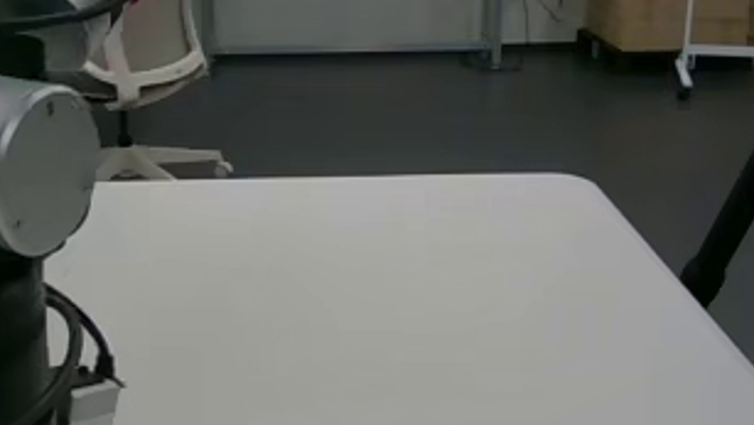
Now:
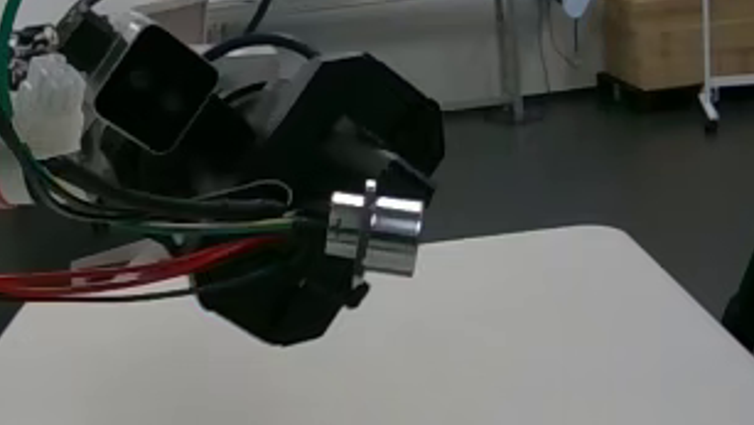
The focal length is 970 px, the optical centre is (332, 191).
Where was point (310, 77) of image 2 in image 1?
moved
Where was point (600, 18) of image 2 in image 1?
out of view
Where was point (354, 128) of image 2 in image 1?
moved
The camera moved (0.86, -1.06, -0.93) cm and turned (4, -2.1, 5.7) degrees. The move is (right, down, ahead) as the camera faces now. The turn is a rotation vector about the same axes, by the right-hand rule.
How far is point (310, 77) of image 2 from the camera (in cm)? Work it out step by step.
In image 1: it moved, so can't triangulate
Depth ≈ 37.4 cm
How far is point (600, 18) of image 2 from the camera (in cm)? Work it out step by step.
In image 1: out of view, so can't triangulate
Depth ≈ 548.4 cm
